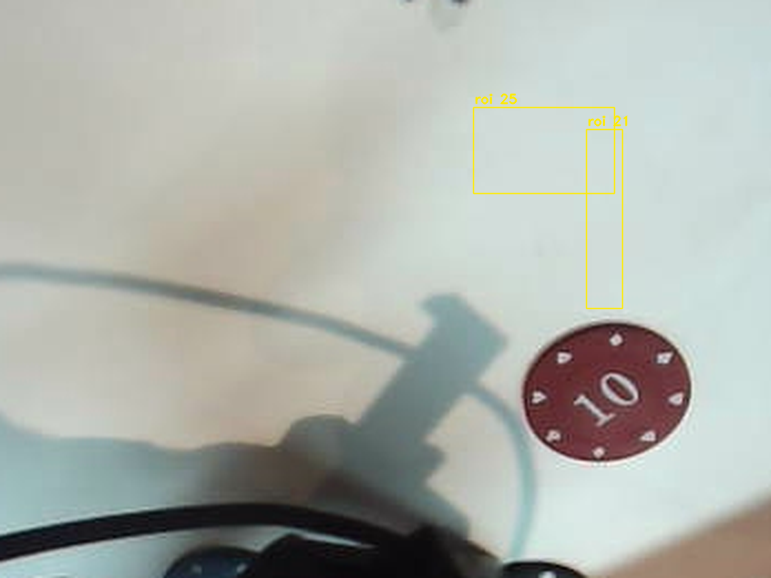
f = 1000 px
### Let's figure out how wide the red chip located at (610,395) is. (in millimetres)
39

